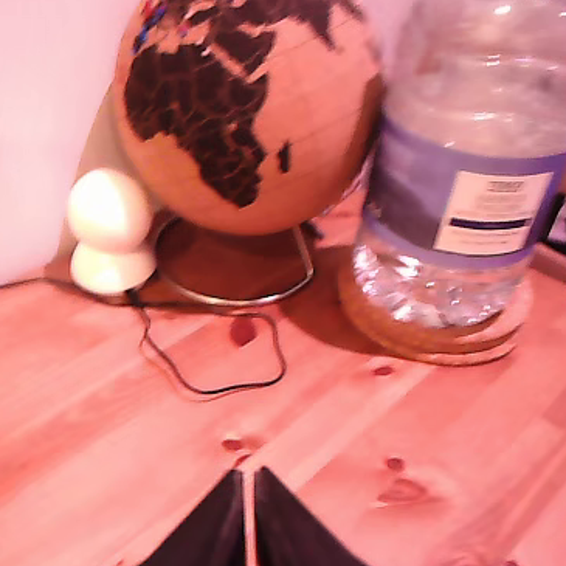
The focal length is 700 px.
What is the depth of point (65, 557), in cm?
48.3
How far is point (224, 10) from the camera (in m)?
0.531
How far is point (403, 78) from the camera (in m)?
0.539
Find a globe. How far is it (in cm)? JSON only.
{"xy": [247, 95], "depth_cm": 54.3}
